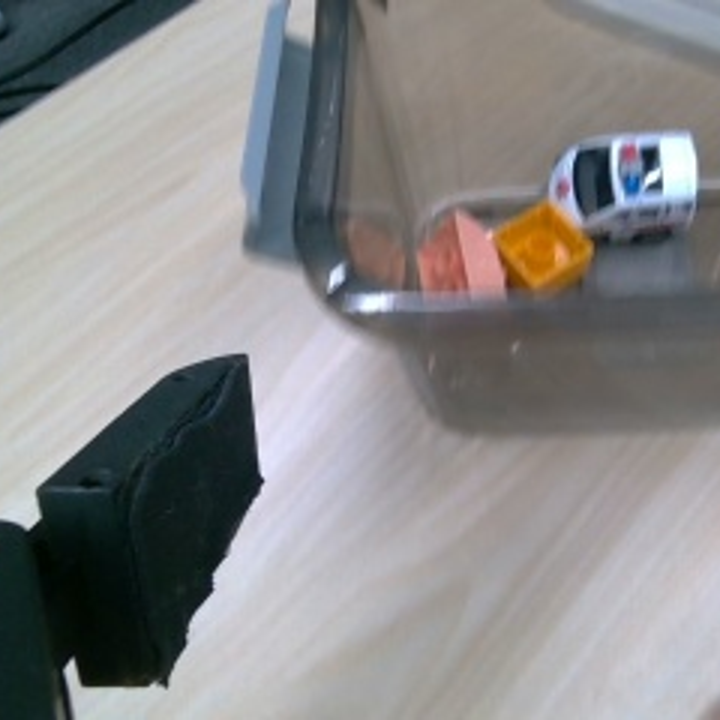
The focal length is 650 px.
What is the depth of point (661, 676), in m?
0.23
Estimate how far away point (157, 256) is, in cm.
32.2
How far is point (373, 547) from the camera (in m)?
0.26
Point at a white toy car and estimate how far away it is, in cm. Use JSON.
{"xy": [625, 175], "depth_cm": 27.2}
